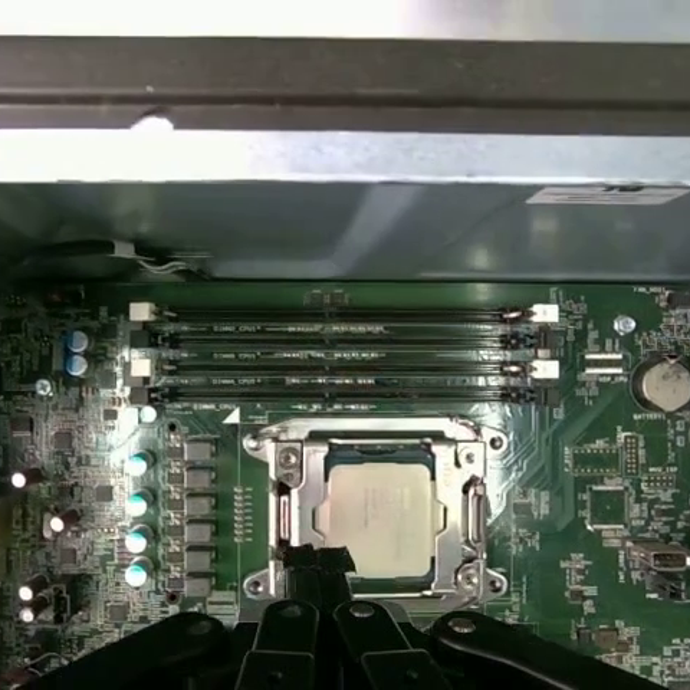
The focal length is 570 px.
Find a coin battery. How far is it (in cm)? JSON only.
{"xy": [659, 383], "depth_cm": 21.8}
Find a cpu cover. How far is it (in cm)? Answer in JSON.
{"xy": [295, 488], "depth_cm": 21.6}
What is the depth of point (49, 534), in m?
0.216
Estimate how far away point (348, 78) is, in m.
0.072
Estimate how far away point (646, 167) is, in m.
0.075
